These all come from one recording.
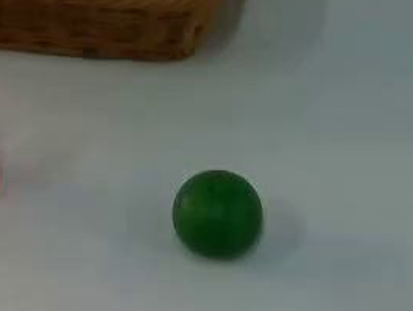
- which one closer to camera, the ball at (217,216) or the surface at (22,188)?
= ball at (217,216)
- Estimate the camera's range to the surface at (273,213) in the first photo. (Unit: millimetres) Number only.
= 491
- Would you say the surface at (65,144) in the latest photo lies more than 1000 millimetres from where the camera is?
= nope
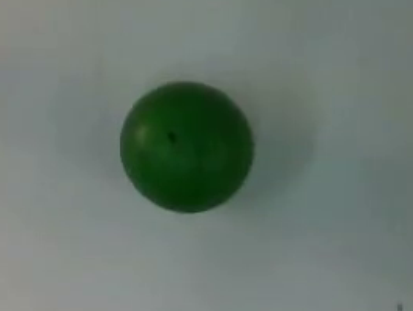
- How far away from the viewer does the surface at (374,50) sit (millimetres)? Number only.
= 347
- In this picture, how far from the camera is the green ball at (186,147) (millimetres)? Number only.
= 309
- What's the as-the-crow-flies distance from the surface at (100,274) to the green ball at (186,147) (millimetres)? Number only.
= 65
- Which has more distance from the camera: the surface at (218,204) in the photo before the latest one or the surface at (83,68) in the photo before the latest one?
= surface at (83,68) in the photo before the latest one
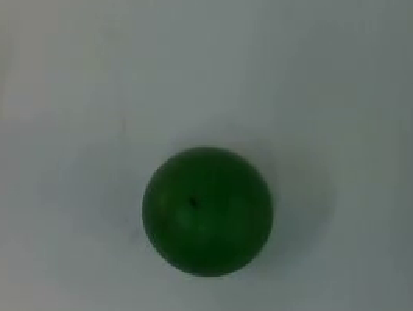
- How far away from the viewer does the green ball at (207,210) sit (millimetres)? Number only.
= 313
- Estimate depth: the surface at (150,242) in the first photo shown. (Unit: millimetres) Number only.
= 485
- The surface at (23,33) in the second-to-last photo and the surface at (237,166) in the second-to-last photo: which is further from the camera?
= surface at (23,33) in the second-to-last photo
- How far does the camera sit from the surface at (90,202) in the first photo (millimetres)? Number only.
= 506
